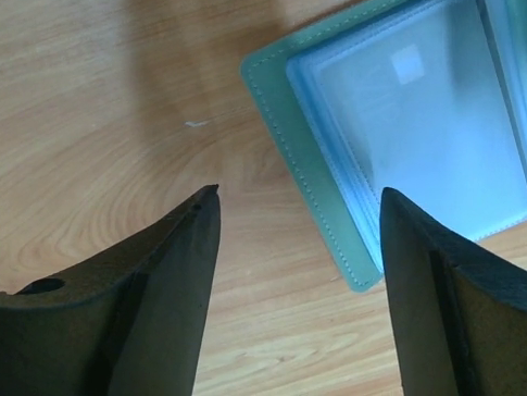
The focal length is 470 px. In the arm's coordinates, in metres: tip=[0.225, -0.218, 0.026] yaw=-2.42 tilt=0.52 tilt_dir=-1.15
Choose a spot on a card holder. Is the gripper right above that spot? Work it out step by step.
Card holder: at (430, 95)
Where the gripper would land: (292, 176)
Gap right in the image ≈ 0.043 m
Gap up in the image ≈ 0.030 m
Image right, in the arm's axes = (cos(yaw), sin(yaw)) = (cos(-2.42), sin(-2.42)) = (-0.751, -0.661)
Image up, in the arm's axes = (-sin(yaw), cos(yaw)) = (0.661, -0.751)
Move = gap right × image right + gap up × image up = 0.043 × (-0.751, -0.661) + 0.030 × (0.661, -0.751) = (-0.012, -0.051) m
Goal = tip + move = (0.225, -0.218) + (-0.012, -0.051) = (0.213, -0.269) m
Length of the move = √((-0.012)² + (-0.051)²) = 0.052 m
Lined up (within 0.02 m)? 0.052 ≥ 0.02, so no
